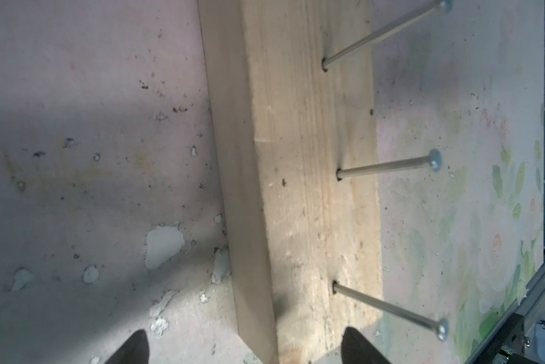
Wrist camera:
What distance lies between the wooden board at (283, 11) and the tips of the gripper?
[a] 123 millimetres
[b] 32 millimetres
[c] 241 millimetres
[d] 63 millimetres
a

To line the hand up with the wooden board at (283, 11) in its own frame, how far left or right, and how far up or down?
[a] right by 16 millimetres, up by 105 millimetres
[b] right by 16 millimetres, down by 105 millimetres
a

